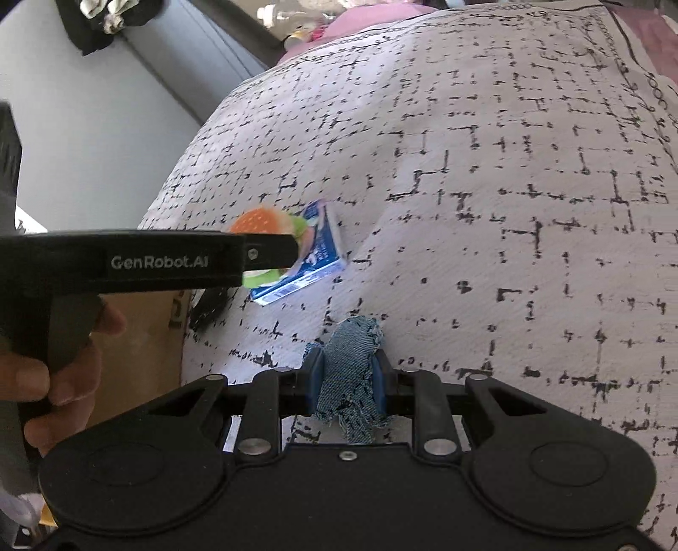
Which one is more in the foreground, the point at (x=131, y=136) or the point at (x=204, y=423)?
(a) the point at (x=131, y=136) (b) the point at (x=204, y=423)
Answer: b
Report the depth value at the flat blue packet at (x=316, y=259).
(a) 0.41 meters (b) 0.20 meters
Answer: b
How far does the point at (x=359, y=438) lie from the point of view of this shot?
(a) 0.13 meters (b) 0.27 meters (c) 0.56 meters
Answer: a
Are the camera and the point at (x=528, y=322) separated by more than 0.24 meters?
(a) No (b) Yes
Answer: a
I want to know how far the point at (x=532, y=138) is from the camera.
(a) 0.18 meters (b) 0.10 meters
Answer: a
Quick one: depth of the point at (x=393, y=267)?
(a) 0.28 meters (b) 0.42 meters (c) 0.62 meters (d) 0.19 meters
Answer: d
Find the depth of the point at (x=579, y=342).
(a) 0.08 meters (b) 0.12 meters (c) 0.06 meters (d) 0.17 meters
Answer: b
